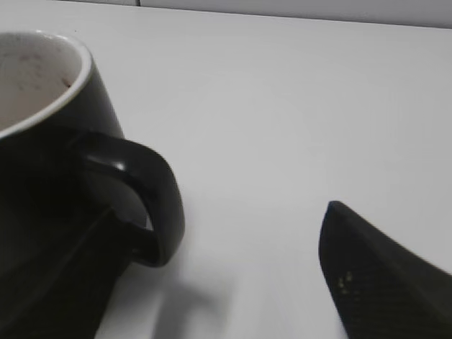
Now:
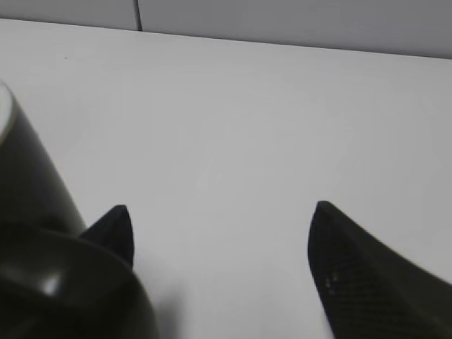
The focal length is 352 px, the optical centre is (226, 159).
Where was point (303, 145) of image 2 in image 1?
[284, 98]
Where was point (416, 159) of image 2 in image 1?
[372, 106]
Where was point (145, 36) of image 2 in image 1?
[144, 10]
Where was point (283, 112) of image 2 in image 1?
[268, 74]
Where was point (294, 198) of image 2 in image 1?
[276, 137]
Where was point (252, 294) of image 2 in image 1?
[244, 198]
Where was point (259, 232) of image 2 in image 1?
[249, 160]
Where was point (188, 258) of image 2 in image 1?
[197, 178]
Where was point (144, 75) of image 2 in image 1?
[149, 47]
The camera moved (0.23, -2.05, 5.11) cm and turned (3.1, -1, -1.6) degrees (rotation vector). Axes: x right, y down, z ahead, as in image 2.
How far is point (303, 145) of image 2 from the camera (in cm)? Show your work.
In image 1: (284, 98)
Lens distortion: small
Without the rotation = (284, 98) rotated by (-3.1, 1, 1.6) degrees = (291, 119)
Disparity in y = 119 - 145 = -26 px
Pixels from centre = 119 - 159 = -40 px
Depth = (focal length * move down - pixels from centre * move ahead) / disparity = (352 * (-2.05) - (-40) * 5.11) / (-26) = (-721.6 - (-204.4)) / (-26) = -517.2 / (-26) = 19.9 cm
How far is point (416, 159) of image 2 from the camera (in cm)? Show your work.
In image 1: (372, 106)
Lens distortion: small
Without the rotation = (372, 106) rotated by (-3.1, 1, 1.6) degrees = (379, 129)
Disparity in x = 379 - 416 = -37 px
Pixels from centre = 379 - 226 = 153 px
Depth = (focal length * move right - pixels from centre * move ahead) / disparity = (352 * 0.23 - 153 * 5.11) / (-37) = (80.96 - 781.83) / (-37) = -700.87 / (-37) = 18.9 cm
